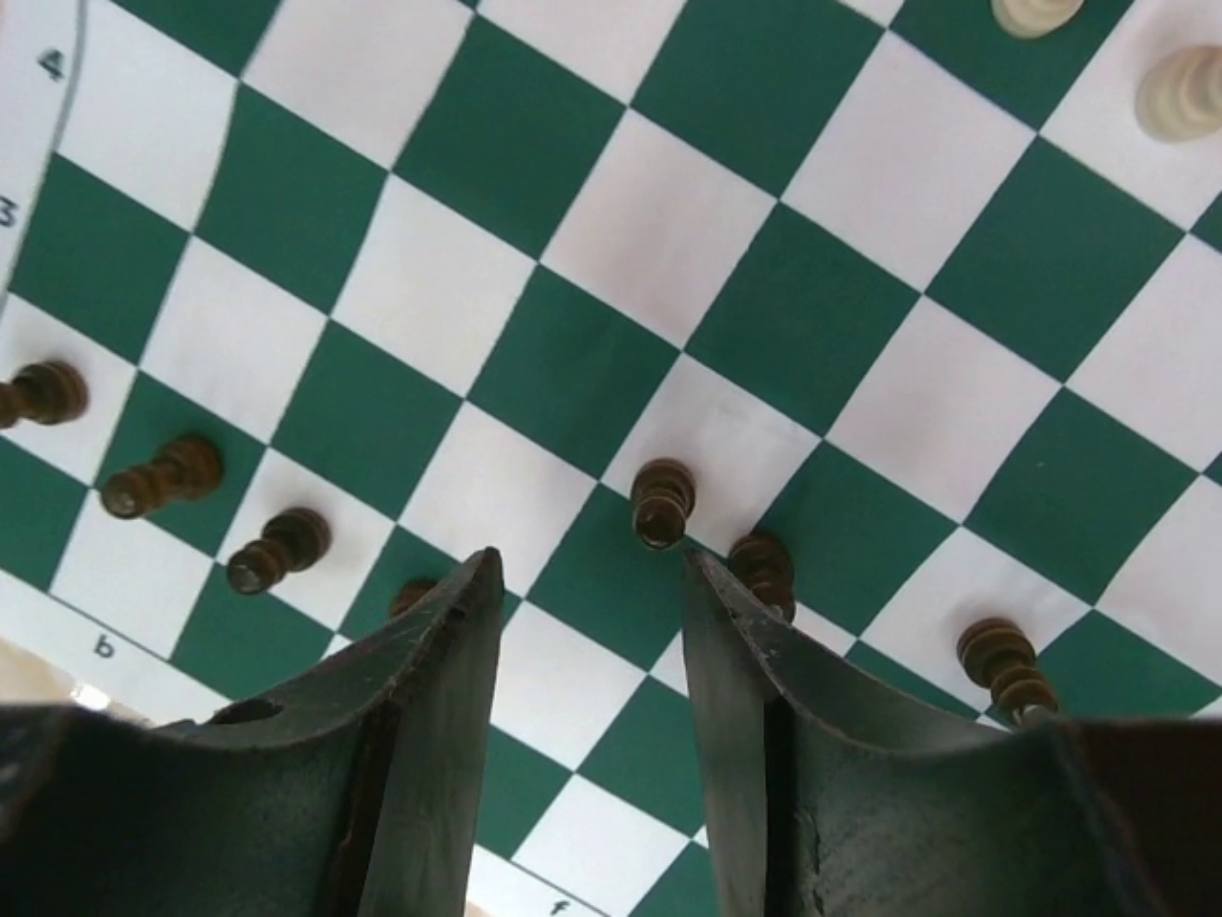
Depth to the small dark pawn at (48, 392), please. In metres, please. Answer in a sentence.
The depth of the small dark pawn at (48, 392) is 0.178 metres.
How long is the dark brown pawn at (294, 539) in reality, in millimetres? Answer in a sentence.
Physically, the dark brown pawn at (294, 539) is about 27 millimetres in length.
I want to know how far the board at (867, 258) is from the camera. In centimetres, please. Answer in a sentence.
The distance between the lens and the board at (867, 258) is 15.7 centimetres.
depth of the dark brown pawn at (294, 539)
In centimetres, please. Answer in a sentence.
Seen from the camera, the dark brown pawn at (294, 539) lies at a depth of 17.9 centimetres.
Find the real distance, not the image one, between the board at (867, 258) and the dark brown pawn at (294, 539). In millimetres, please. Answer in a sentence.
The straight-line distance between the board at (867, 258) and the dark brown pawn at (294, 539) is 145 millimetres.
